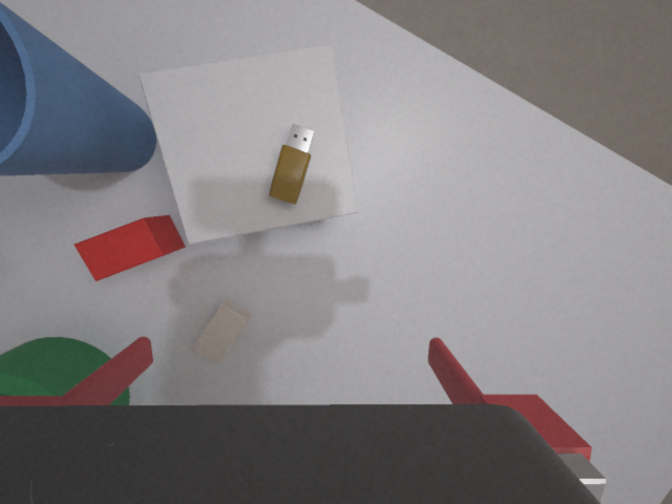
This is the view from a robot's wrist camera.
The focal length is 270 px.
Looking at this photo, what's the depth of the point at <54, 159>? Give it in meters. 0.127 meters
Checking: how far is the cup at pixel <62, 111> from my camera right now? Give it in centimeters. 11.7 centimeters
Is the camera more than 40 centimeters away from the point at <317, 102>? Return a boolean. false
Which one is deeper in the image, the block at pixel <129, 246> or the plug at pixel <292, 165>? the block
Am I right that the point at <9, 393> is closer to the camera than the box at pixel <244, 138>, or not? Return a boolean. false
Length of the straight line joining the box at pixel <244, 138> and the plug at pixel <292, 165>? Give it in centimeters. 3.2 centimeters
